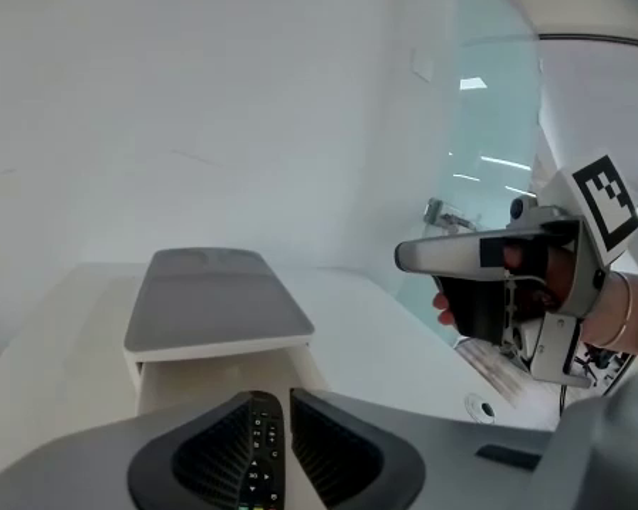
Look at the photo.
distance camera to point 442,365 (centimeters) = 35.5
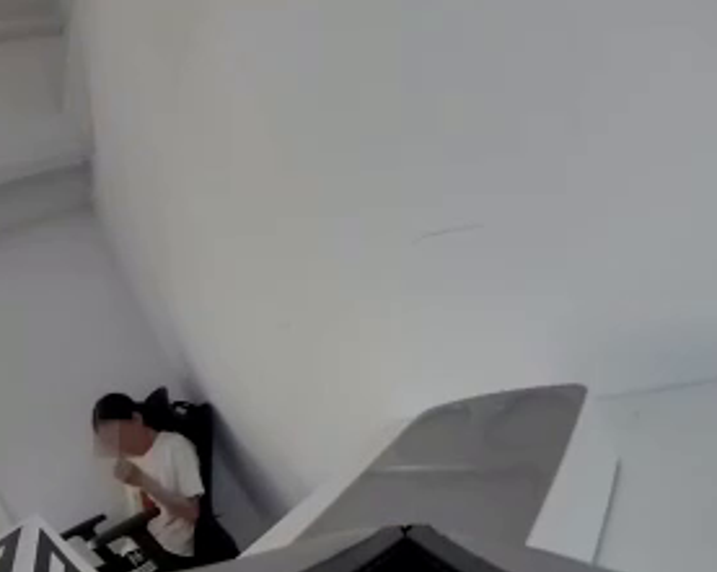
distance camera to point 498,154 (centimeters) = 39.3
